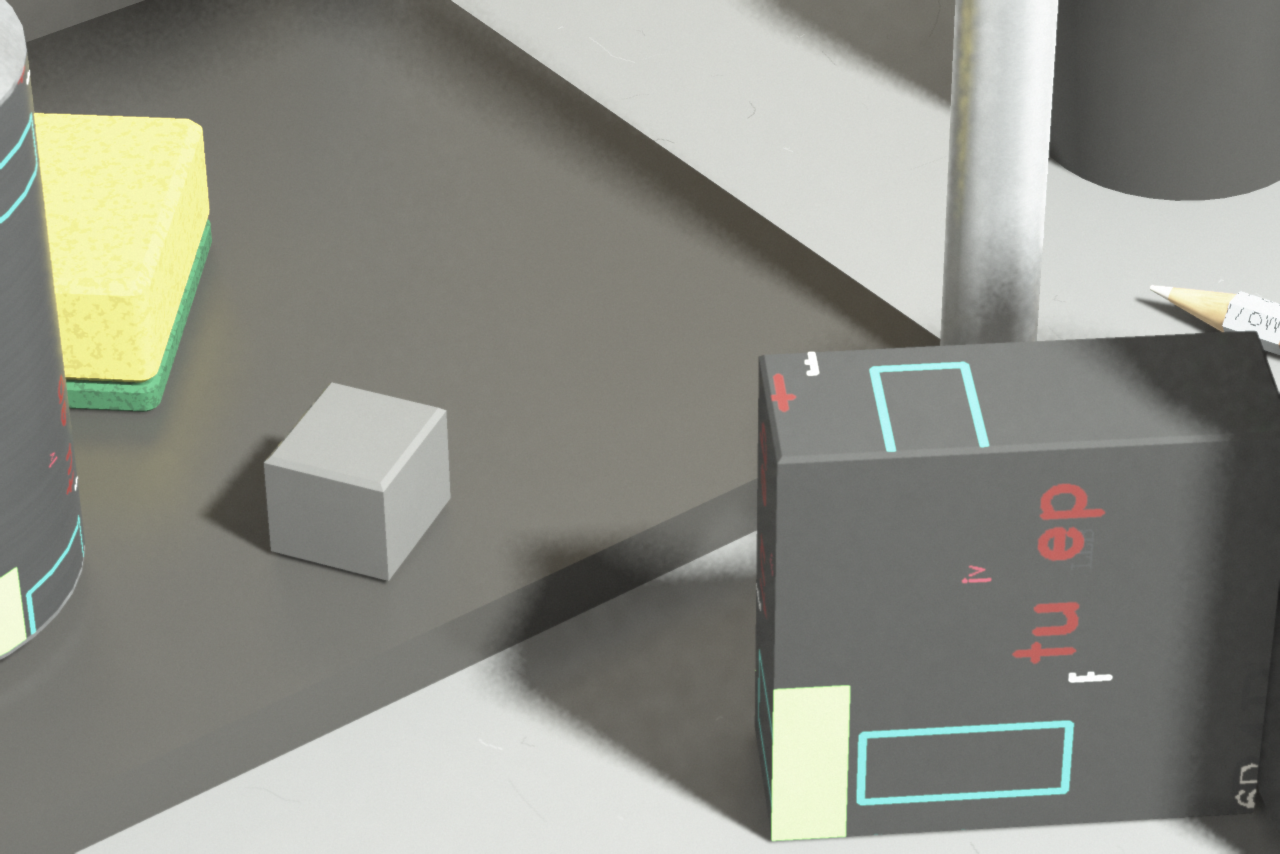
What's the depth of the box at [1014, 582] in this frame?
1: 24.1 in
2: 12.8 in
1: 24.1 in
Assess if the point at [545, 165] is at a larger distance from the camera than the point at [383, 420].
1: Yes
2: No
1: Yes
Is the point at [35, 46] at less than 50 in from the camera?
1: Yes
2: No
1: Yes
Need depth of the block at [358, 481] from the camera.
1: 26.3 in
2: 52.2 in
1: 26.3 in
From where this photo was taken, how far away is the point at [1156, 347]?
1: 24.4 in
2: 34.7 in
1: 24.4 in
What's the distance to the point at [491, 642] from the camera position?
1: 26.8 in
2: 48.8 in
1: 26.8 in
So is the point at [1004, 558] further from the camera than 32 in, would you say?
1: No
2: Yes
1: No
How far into the scene is the point at [501, 826], counting from the camera?
1: 210.1 in
2: 103.9 in
3: 51.4 in
4: 25.4 in
4: 25.4 in
